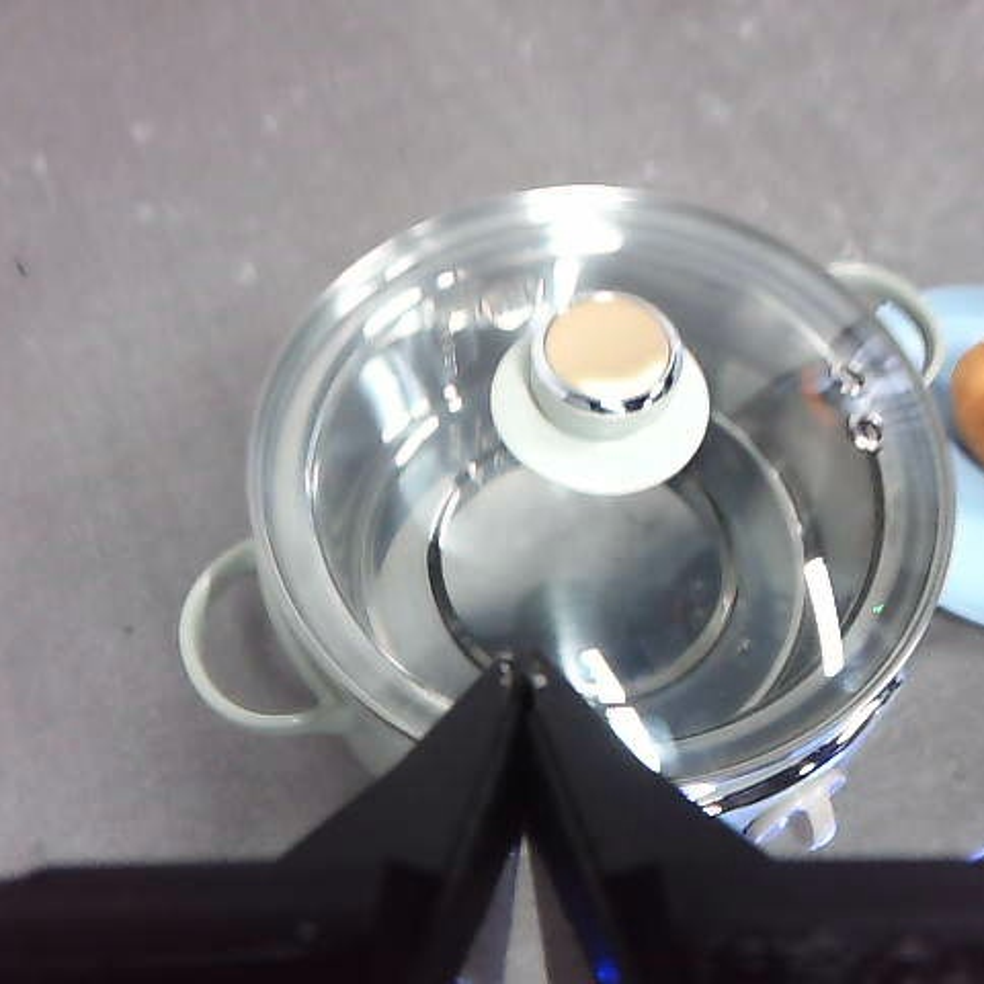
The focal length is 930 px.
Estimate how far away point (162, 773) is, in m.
0.411
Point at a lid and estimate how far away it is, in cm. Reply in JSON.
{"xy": [726, 599], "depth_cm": 38.2}
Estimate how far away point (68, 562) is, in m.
0.458
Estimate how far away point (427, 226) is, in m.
0.372
